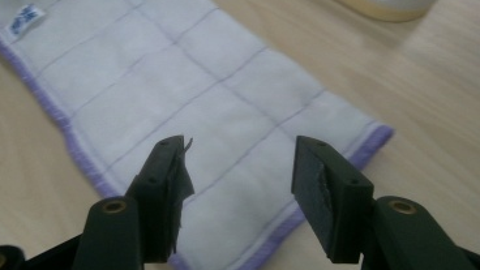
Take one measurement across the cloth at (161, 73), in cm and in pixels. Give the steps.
Actual size: about 14.3 cm
Opposite edges: (75, 159), (224, 13)
Size in the image = sqrt((224 - 75)^2 + (159 - 13)^2) = 209 px
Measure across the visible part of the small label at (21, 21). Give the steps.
Actual size: about 2.7 cm
Opposite edges: (10, 32), (36, 8)
Size in the image = sqrt((36 - 10)^2 + (32 - 8)^2) = 35 px
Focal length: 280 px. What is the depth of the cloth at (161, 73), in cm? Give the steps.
Depth = focal length * actual size / size in the image = 280 * 14.3 / 209 = 19.2 cm
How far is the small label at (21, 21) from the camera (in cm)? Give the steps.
Depth = focal length * actual size / size in the image = 280 * 2.7 / 35 = 21.6 cm
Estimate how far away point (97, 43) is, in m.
0.204
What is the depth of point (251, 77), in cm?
18.4
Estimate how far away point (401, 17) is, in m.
0.191
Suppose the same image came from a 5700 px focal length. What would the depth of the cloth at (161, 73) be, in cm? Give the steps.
Depth = focal length * actual size / size in the image = 5700 * 14.3 / 209 = 390.0 cm
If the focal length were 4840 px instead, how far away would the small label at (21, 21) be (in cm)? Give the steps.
Depth = focal length * actual size / size in the image = 4840 * 2.7 / 35 = 373.4 cm
